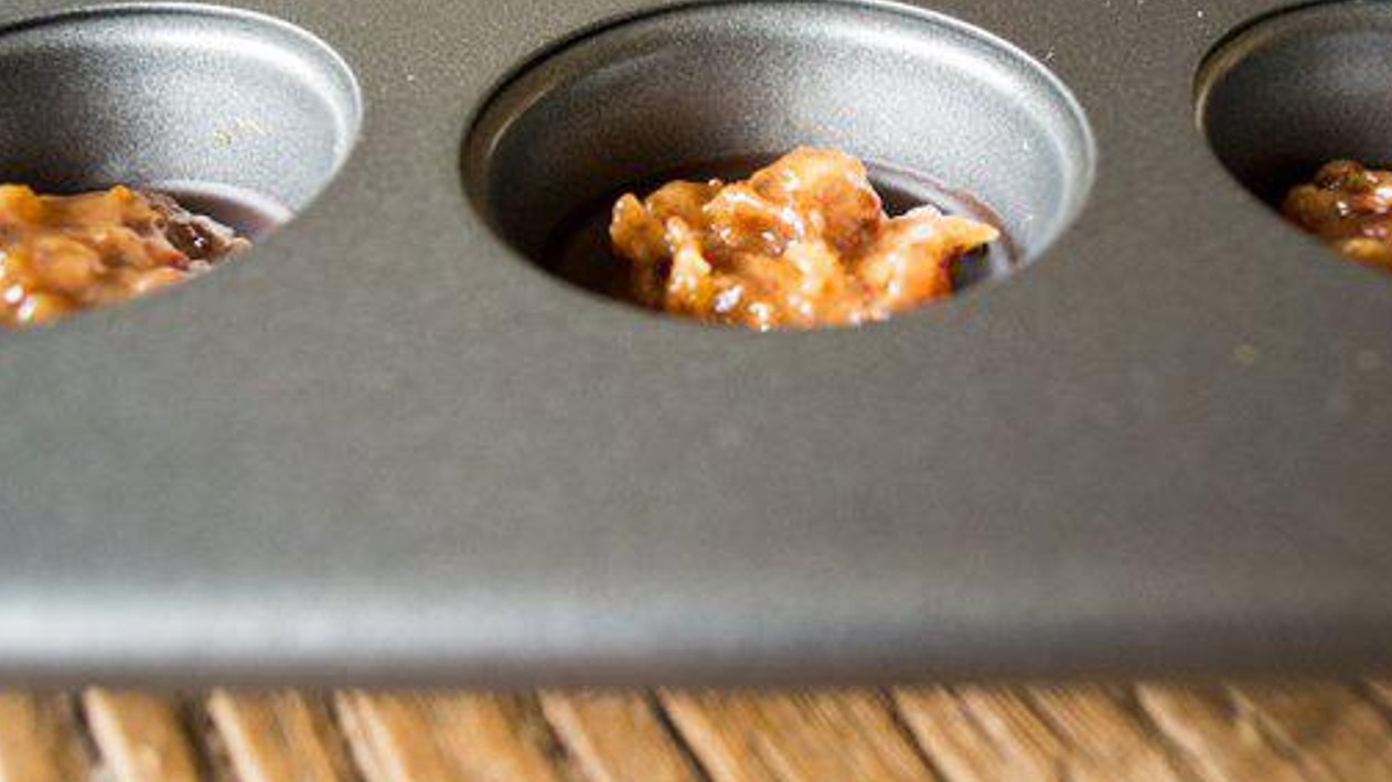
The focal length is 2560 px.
Can you tell how far the sticky caramel filling at (789, 247) is from the camera? Use inches. -> 8.0
How long is the sticky caramel filling at (789, 247) at its longest point? Use inches. -> 1.2
